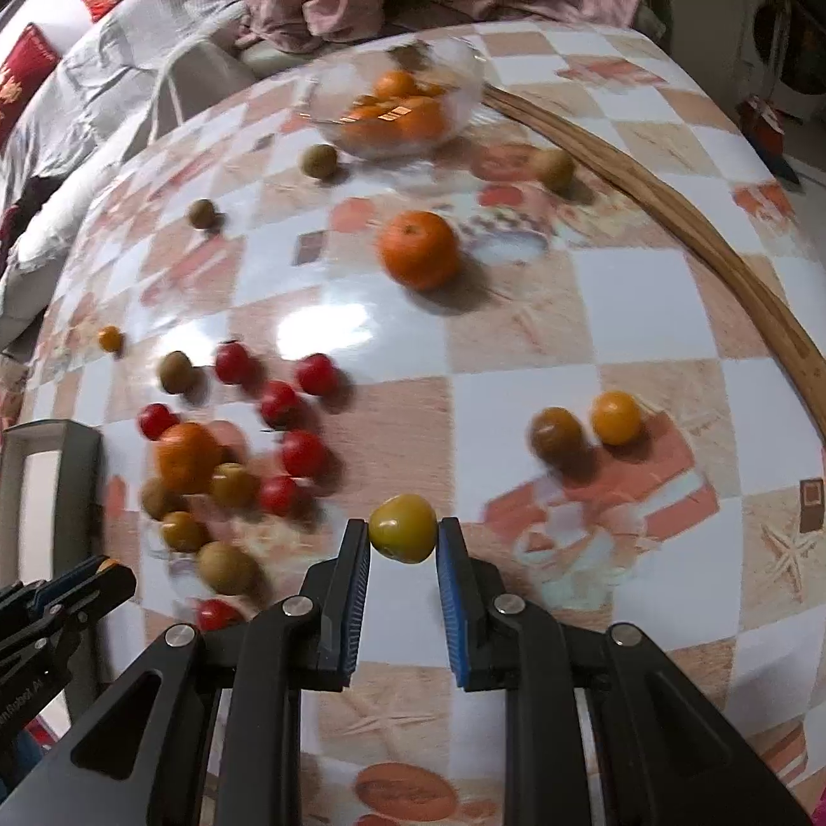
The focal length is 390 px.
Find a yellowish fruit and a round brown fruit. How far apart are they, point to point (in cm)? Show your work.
Yellowish fruit: pixel (404, 523), depth: about 11.1 cm
Round brown fruit: pixel (227, 569), depth: about 16.0 cm
Offset across the image: about 8.8 cm
Depth offset = 16.0 - 11.1 = 4.9 cm
Total distance = sqrt(offset across the image^2 + depth offset^2) = sqrt(8.8^2 + 4.9^2) = 10.1 cm
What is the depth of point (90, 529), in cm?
22.1
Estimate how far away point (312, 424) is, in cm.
18.4
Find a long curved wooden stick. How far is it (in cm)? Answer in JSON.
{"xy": [588, 150], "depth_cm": 16.4}
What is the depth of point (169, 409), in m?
0.208
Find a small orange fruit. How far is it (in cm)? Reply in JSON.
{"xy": [616, 417], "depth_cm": 13.1}
